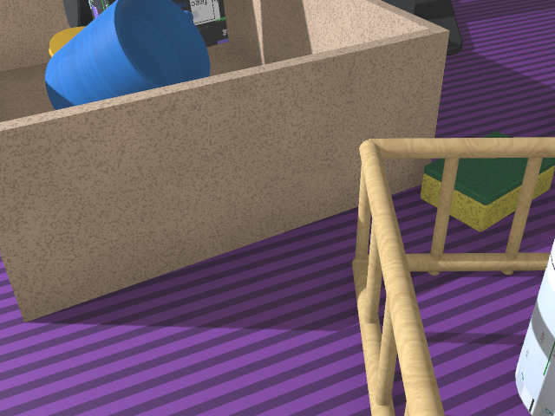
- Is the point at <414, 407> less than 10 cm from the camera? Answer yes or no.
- No
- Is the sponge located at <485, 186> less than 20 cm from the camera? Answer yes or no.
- No
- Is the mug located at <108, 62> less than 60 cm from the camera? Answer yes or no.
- Yes
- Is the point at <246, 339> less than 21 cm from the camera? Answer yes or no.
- No
